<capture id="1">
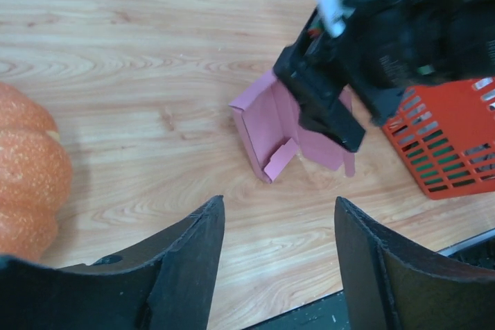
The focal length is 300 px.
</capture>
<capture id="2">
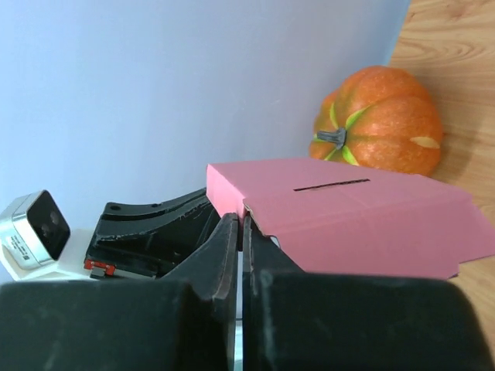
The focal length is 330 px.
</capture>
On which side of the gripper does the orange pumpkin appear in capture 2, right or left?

Right.

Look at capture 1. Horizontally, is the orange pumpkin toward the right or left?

Left.

